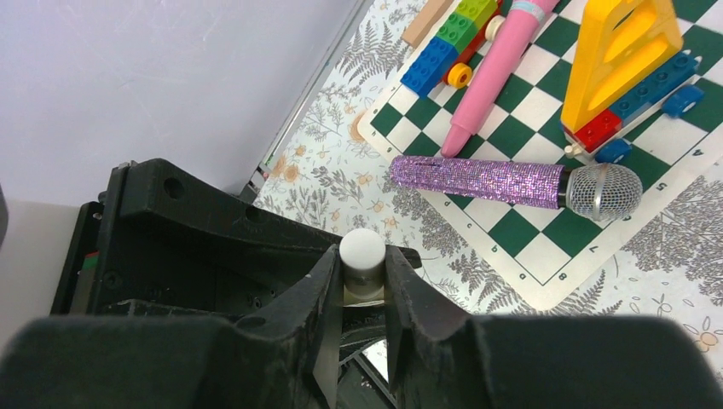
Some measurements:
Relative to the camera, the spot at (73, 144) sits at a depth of 492 mm.
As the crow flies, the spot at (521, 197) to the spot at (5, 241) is 345 mm.
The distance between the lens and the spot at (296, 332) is 69 mm.
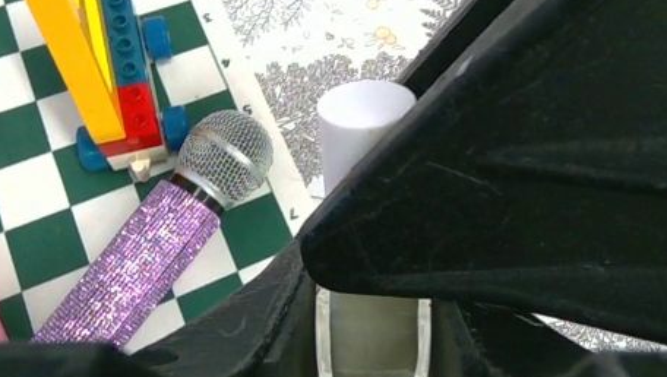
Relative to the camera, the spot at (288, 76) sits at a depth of 418 mm.
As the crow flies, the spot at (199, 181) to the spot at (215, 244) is 49 mm.
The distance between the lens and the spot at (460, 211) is 83 mm.
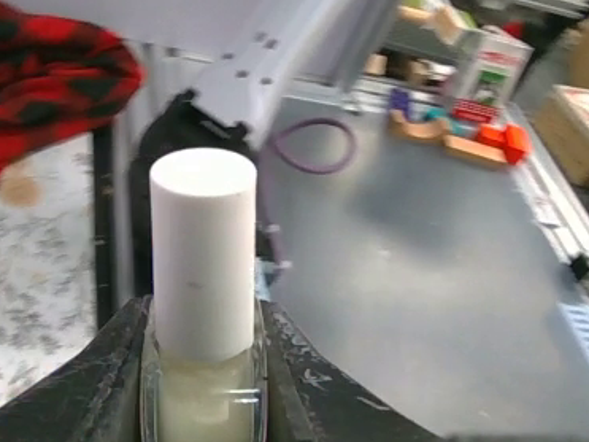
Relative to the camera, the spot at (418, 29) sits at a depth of 1063 mm.
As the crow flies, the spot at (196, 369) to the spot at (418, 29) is 1024 mm.
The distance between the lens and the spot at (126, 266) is 567 mm.
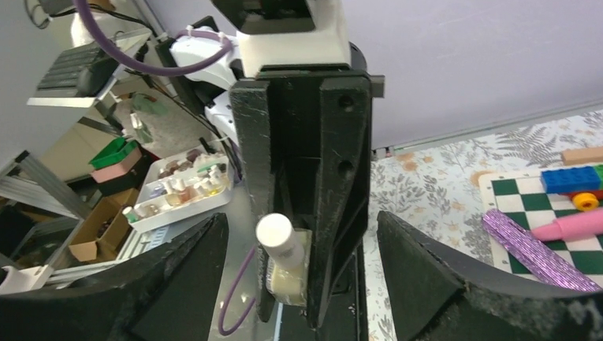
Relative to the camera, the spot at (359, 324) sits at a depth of 492 mm.
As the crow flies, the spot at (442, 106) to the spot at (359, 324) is 506 mm.
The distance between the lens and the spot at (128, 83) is 839 mm.
